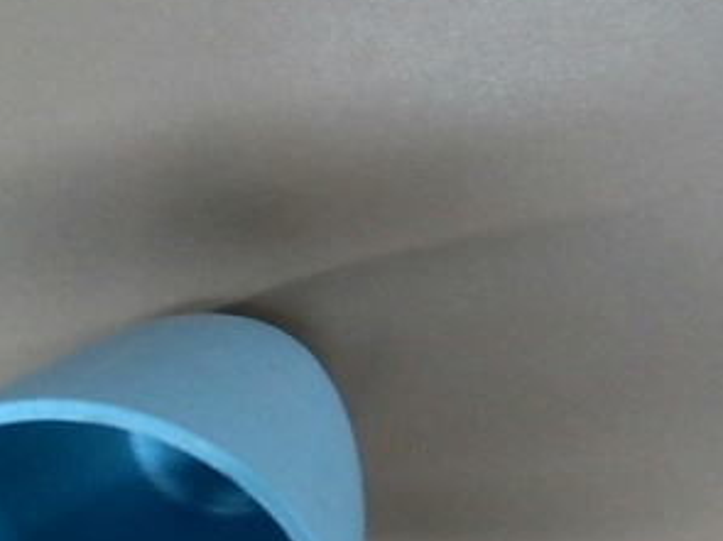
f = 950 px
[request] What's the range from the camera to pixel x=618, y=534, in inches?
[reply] Somewhere near 9 in.
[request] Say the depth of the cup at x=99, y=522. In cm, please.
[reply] I'd estimate 22 cm.
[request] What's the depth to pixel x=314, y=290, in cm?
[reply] 23 cm.
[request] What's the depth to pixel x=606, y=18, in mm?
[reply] It's roughly 209 mm from the lens.
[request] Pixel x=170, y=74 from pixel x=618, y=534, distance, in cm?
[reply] 15 cm
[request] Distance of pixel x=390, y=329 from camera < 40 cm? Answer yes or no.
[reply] Yes
